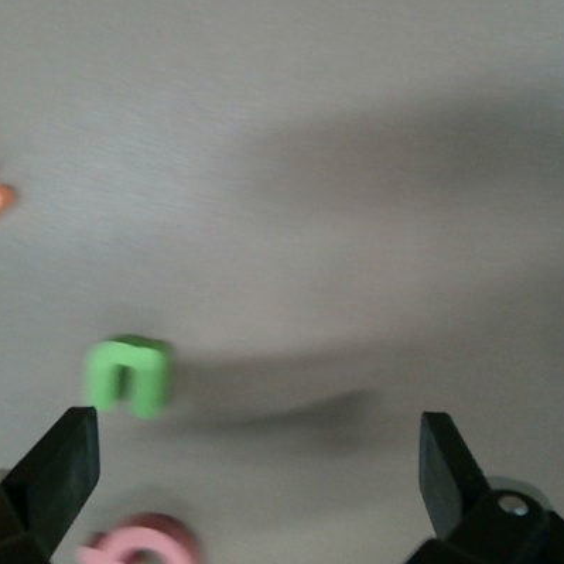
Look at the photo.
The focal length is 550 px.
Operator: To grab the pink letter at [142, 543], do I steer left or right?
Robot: left
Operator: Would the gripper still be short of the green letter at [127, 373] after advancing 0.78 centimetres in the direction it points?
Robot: Yes.
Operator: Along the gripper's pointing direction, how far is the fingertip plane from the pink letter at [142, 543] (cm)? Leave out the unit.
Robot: 1.3
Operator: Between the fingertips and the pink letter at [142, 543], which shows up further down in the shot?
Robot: The pink letter at [142, 543].
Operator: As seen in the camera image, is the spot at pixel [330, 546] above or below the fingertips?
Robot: Below.
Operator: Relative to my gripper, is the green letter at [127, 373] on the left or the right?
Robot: left
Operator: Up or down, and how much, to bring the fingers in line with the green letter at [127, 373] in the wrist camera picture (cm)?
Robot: 1.3 up
